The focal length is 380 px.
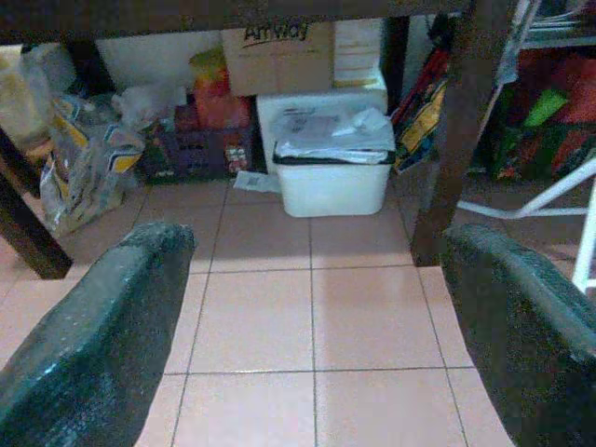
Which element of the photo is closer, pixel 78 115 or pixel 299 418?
pixel 299 418

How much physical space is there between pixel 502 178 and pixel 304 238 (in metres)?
0.618

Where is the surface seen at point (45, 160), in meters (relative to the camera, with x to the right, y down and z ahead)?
(-0.864, -0.199, 1.281)

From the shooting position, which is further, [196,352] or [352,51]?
[352,51]

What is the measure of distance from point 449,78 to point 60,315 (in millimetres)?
746

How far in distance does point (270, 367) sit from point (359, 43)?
870 mm

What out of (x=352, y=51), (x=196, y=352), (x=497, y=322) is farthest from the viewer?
(x=352, y=51)

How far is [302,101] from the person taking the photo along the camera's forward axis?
1.087 m

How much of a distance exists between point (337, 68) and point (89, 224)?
894 millimetres

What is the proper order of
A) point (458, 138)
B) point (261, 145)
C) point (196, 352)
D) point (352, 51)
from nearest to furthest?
point (458, 138) < point (196, 352) < point (352, 51) < point (261, 145)

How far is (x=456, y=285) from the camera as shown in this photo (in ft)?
0.316

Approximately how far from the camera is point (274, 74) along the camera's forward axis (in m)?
1.070

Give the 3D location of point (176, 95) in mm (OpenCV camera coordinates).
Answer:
(-417, -421, 1286)

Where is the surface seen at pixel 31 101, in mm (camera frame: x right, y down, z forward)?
(-871, -384, 1225)

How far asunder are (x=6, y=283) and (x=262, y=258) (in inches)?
27.81

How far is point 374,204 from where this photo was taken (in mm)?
1085

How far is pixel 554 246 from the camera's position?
996 millimetres

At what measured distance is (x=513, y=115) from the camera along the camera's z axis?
103.5cm

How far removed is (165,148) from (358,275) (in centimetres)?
74.3

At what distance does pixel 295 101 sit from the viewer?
1090 millimetres

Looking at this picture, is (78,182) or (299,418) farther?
(78,182)

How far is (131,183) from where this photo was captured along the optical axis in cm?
127.7

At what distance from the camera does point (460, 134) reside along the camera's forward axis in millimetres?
709
